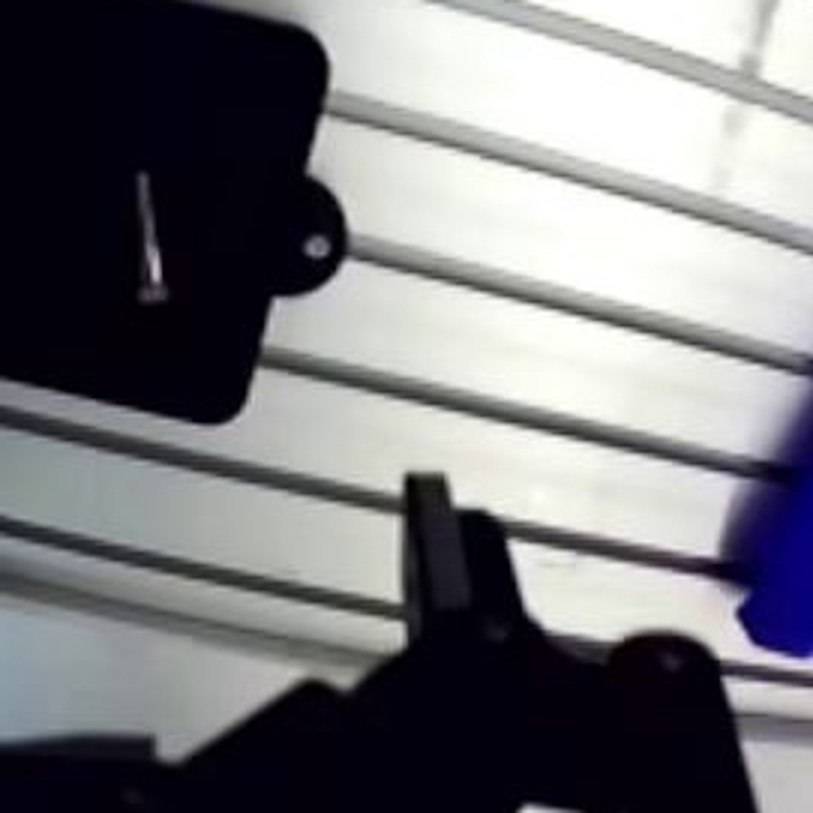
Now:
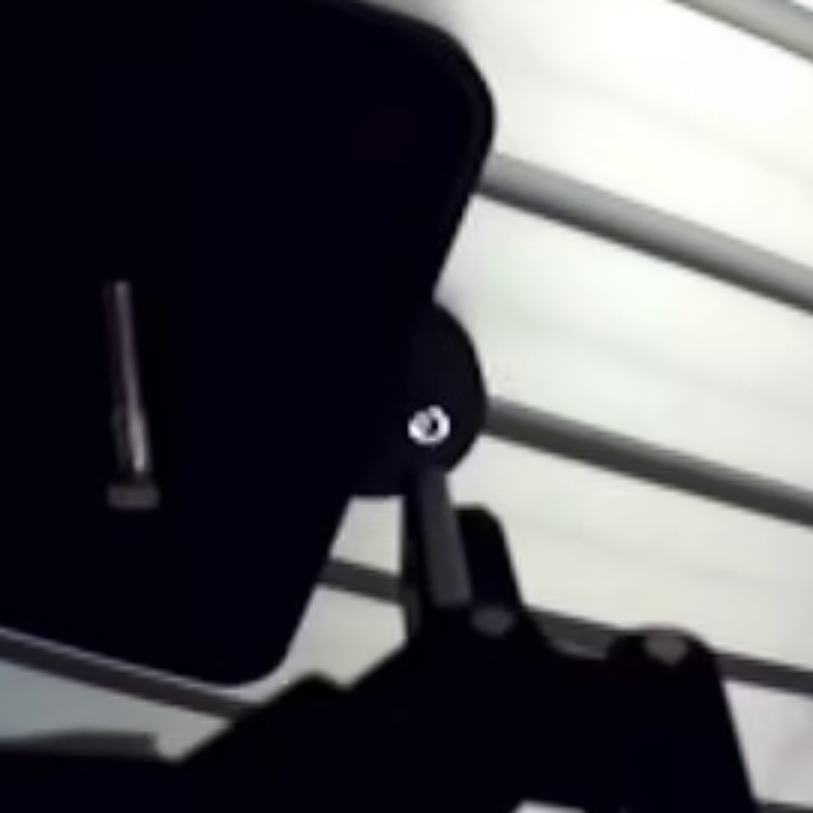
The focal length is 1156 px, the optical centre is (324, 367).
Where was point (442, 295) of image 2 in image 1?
[311, 171]
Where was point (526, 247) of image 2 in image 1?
[364, 145]
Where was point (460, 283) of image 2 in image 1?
[323, 166]
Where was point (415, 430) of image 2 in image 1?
[308, 248]
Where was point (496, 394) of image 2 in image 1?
[355, 231]
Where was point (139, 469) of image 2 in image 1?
[155, 279]
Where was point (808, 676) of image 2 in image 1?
[595, 424]
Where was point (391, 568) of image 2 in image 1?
[306, 351]
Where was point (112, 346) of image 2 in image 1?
[141, 211]
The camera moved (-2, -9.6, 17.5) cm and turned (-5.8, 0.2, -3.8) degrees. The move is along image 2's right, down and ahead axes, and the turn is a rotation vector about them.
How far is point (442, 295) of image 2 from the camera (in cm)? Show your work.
Same point in image 1: (311, 171)
Lens distortion: small
With the camera's turn undone = (311, 171) rotated by (5.8, -0.2, 3.8) degrees = (324, 48)
Shift in y = 48 - 295 = -247 px
Pixels from centre = 48 - 367 = -319 px
Depth = (focal length * move down - pixels from centre * move ahead) / shift = (1156 * (-9.6) - (-319) * 17.5) / (-247) = (-11097.6 - (-5582.5)) / (-247) = -5515.1 / (-247) = 22.3 cm
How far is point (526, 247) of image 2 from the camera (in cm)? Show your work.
Same point in image 1: (364, 145)
Lens distortion: small
With the camera's turn undone = (364, 145) rotated by (5.8, -0.2, 3.8) degrees = (380, 24)
Shift in y = 24 - 247 = -223 px
Pixels from centre = 24 - 367 = -343 px
Depth = (focal length * move down - pixels from centre * move ahead) / shift = (1156 * (-9.6) - (-343) * 17.5) / (-223) = (-11097.6 - (-6002.5)) / (-223) = -5095.1 / (-223) = 22.8 cm
